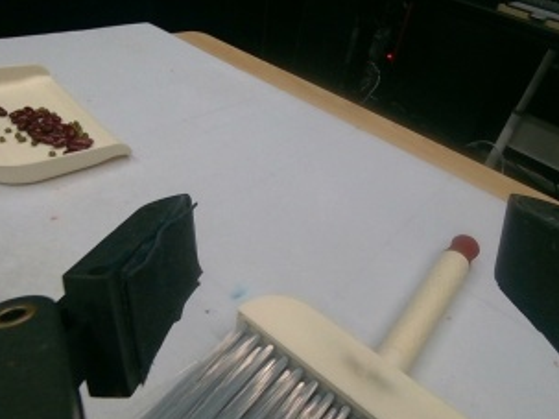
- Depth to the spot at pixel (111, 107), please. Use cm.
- 41.4 cm.
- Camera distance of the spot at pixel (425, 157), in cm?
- 46.8 cm.
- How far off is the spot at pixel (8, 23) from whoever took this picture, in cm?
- 104.3 cm.
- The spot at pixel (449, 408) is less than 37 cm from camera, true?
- Yes.
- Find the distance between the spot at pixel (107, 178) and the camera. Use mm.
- 327 mm.
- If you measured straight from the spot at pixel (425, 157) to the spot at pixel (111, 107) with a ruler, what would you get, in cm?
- 34.8 cm.
